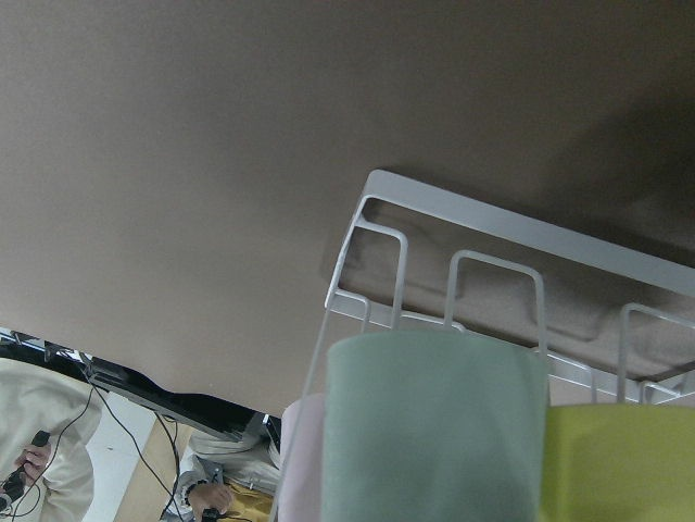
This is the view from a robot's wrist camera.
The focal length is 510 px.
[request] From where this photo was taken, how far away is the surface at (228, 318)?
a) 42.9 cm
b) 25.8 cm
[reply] a) 42.9 cm
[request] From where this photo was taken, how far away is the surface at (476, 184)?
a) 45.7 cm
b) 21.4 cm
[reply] b) 21.4 cm
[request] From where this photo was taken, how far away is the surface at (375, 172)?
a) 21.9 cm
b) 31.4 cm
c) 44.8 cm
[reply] a) 21.9 cm
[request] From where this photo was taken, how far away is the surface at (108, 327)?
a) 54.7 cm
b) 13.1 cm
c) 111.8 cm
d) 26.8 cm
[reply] a) 54.7 cm
